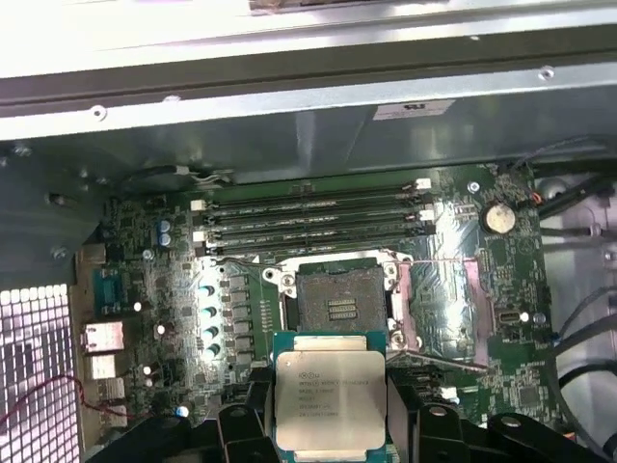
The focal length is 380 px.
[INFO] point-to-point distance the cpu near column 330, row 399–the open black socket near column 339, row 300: 118 mm
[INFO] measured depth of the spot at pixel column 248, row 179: 262 mm
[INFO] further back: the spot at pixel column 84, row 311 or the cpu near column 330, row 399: The spot at pixel column 84, row 311
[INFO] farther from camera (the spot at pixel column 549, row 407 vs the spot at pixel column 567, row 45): The spot at pixel column 549, row 407
